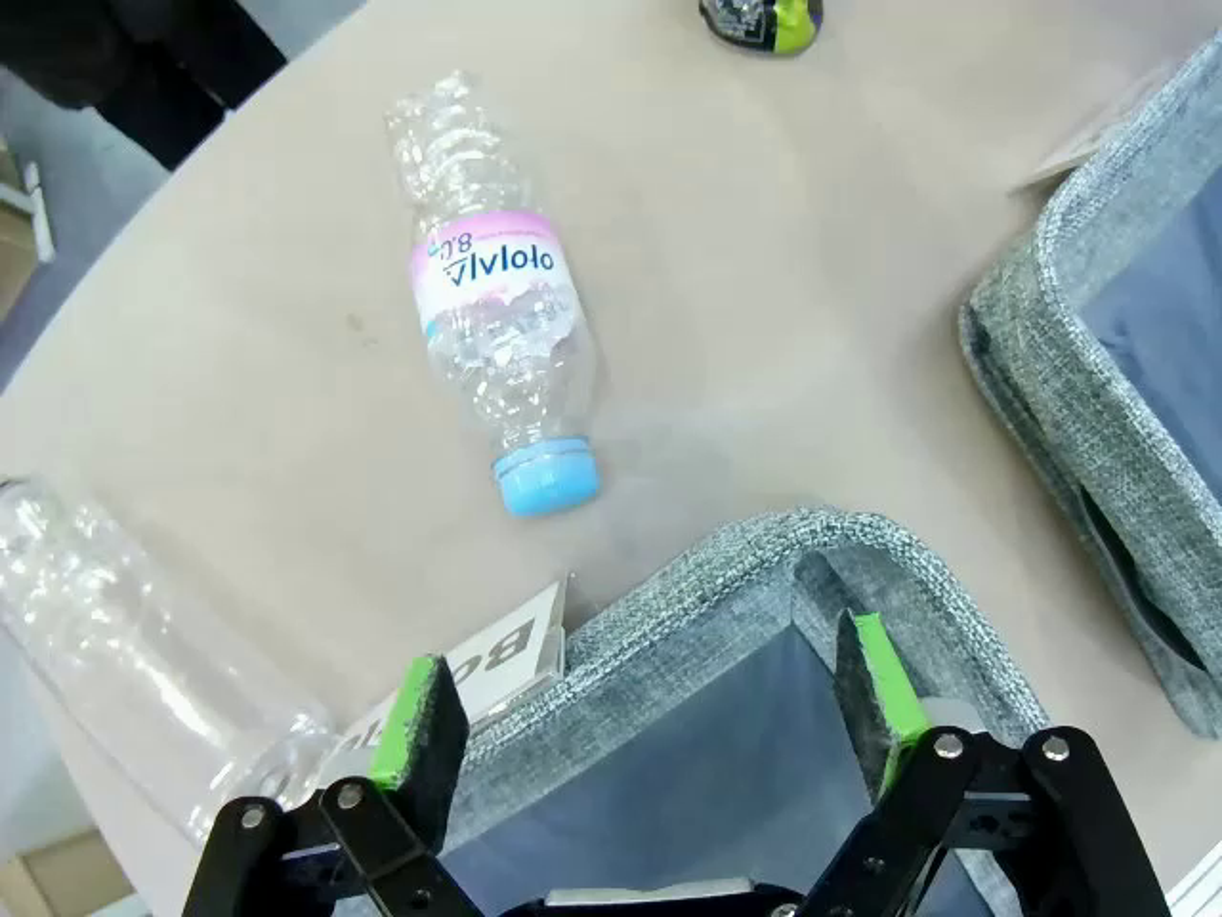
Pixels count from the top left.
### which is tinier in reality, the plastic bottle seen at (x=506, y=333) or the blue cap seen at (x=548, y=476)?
The blue cap

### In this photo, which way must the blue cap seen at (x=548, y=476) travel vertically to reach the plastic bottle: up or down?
Up

